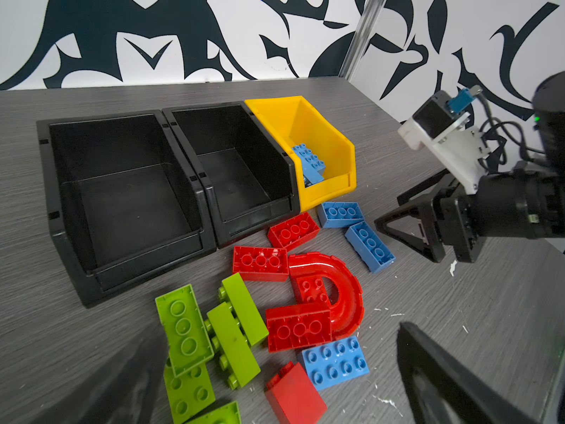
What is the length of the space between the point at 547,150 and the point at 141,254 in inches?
13.31

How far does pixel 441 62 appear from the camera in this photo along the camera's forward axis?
0.60 meters

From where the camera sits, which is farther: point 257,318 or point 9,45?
point 9,45

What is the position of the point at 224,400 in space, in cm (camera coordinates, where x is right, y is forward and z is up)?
(-5.2, 21.6, -15.7)

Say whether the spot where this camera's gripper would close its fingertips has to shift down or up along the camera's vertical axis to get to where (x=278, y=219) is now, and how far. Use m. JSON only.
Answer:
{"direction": "up", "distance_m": 0.039}

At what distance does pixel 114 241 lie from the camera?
26.7 cm

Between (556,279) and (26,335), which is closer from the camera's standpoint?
(26,335)

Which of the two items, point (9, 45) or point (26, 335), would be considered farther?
point (9, 45)

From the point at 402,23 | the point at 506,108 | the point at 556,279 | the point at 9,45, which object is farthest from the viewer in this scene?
the point at 402,23

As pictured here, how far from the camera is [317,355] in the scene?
237 millimetres

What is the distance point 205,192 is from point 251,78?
495 mm

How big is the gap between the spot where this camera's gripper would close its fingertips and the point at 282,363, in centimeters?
17.9

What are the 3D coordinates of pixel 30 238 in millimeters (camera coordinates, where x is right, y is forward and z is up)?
(-272, 252, -27)

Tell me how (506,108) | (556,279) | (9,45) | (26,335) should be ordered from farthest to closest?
(506,108) → (556,279) → (9,45) → (26,335)

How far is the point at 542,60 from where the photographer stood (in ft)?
1.53

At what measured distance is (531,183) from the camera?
0.646 feet

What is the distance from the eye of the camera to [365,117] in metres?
0.64

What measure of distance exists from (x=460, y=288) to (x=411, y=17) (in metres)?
0.65

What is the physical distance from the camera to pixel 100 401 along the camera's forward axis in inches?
2.49

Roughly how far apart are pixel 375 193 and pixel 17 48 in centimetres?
64.9

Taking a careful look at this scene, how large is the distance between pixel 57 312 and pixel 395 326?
1.185ft

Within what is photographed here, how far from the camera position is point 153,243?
0.910ft

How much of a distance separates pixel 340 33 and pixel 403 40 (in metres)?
0.18

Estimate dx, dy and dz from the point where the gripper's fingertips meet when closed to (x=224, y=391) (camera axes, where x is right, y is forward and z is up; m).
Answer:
(-0.050, 0.124, -0.104)

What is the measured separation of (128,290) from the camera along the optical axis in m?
0.25

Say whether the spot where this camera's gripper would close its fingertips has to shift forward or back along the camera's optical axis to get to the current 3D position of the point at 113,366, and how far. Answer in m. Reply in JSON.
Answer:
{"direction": "back", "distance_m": 0.027}

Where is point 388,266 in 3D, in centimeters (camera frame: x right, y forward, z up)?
(15.5, 35.2, -7.4)
